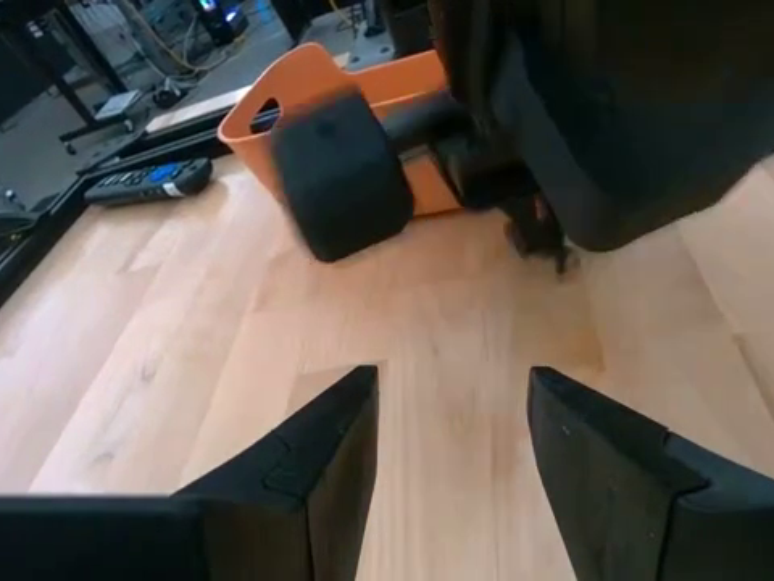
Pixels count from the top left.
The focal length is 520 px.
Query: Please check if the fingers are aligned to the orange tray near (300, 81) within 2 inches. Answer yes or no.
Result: no
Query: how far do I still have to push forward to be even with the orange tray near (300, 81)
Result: 11.9 inches
